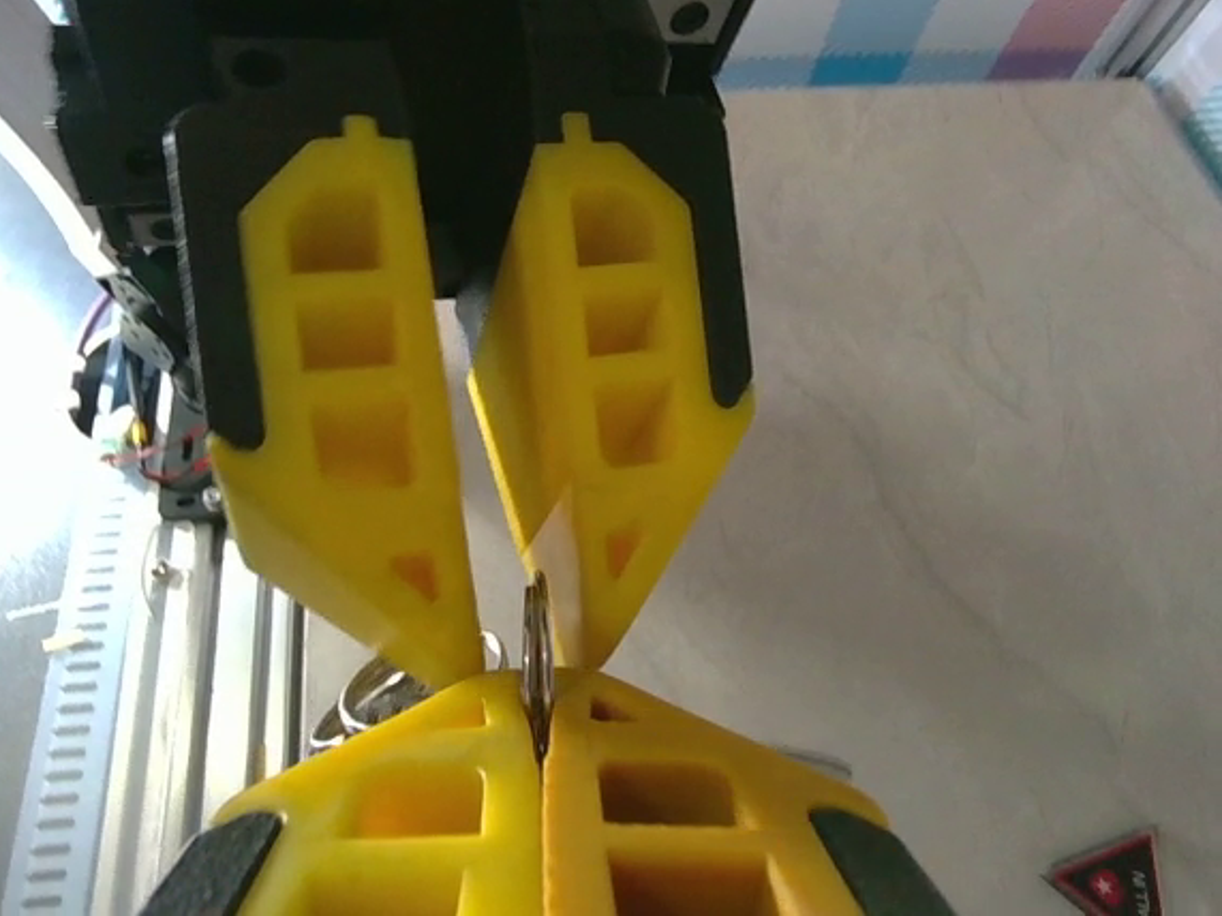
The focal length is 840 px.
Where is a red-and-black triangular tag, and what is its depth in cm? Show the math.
Location: (1116, 878)
Endpoints: (1052, 884), (1156, 871)
Span in pixels = sqrt((1156 - 1052)^2 + (884 - 871)^2) = 105 px
Actual span ≈ 5.3 cm
Distance from the camera = focal length * actual span / span in pixels = 840 * 5.3 / 105 = 42.4 cm
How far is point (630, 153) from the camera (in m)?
0.103
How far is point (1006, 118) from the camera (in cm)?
70.3
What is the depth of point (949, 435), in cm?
54.6
